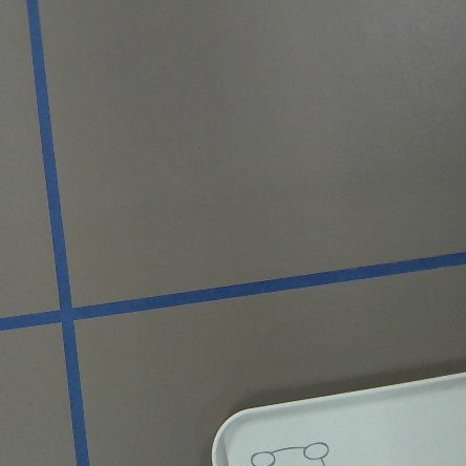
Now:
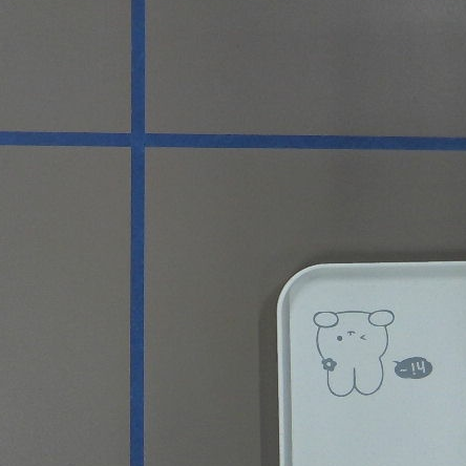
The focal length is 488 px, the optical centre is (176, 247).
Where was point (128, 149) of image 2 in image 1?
[59, 325]
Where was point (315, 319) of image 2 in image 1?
[252, 461]
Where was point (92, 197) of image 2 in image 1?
[32, 373]
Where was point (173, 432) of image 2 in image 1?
out of view
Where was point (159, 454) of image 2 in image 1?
out of view
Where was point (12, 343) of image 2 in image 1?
out of view
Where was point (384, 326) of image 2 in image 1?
[320, 459]
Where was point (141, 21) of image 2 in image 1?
[57, 210]
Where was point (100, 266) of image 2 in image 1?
[45, 436]
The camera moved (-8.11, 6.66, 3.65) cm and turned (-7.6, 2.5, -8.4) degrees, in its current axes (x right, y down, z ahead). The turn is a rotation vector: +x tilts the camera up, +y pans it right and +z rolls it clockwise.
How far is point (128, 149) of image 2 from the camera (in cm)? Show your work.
Match in image 1: (59, 325)
Lens distortion: small
Corrected for the turn = (59, 325) rotated by (7.6, -2.5, 8.4) degrees = (32, 241)
Parallax in x = 32 - 128 = -96 px
Pixels from centre = 32 - 176 = -144 px
Depth = (focal length * move right - pixels from centre * move ahead) / parallax = (488 * (-8.11) - (-144) * 3.65) / (-96) = (-3957.68 - (-525.6)) / (-96) = -3432.08 / (-96) = 35.8 cm
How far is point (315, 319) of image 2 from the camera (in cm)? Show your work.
Match in image 1: (252, 461)
Lens distortion: small
Corrected for the turn = (252, 461) rotated by (7.6, -2.5, 8.4) degrees = (202, 394)
Parallax in x = 202 - 315 = -113 px
Pixels from centre = 202 - 176 = 26 px
Depth = (focal length * move right - pixels from centre * move ahead) / parallax = (488 * (-8.11) - 26 * 3.65) / (-113) = (-3957.68 - 94.9) / (-113) = -4052.58 / (-113) = 35.9 cm
